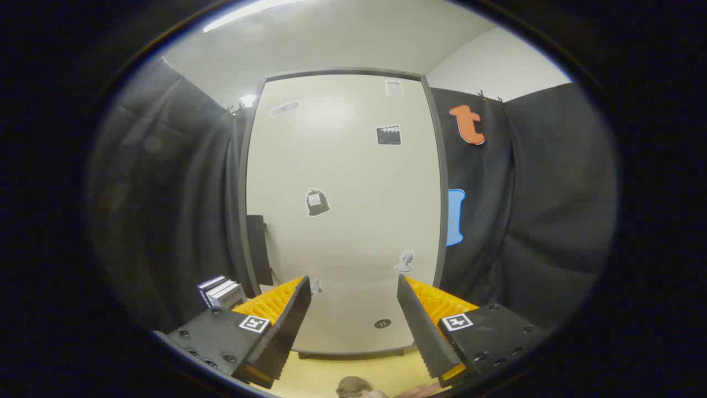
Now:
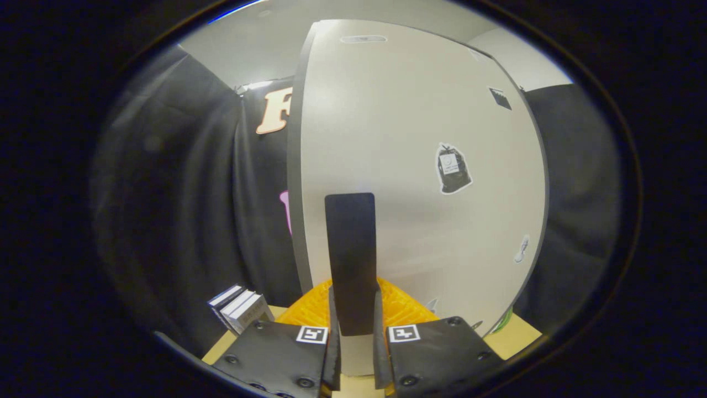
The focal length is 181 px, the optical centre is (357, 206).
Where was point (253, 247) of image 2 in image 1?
[239, 248]
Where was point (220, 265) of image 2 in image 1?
[211, 261]
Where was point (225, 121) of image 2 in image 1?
[220, 138]
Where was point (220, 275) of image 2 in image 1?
[210, 267]
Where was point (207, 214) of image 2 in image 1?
[203, 218]
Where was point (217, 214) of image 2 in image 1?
[211, 218]
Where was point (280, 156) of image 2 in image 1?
hidden
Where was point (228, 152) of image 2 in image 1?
[222, 166]
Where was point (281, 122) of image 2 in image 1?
hidden
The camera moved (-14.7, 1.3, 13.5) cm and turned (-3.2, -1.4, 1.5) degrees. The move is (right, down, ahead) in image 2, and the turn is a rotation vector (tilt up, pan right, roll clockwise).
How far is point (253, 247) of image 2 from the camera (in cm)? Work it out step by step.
In image 1: (239, 248)
Lens distortion: too large to triangulate
Depth by eye ≈ 76.5 cm
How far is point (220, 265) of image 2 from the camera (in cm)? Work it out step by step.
In image 1: (211, 261)
Lens distortion: too large to triangulate
Depth by eye ≈ 64.8 cm
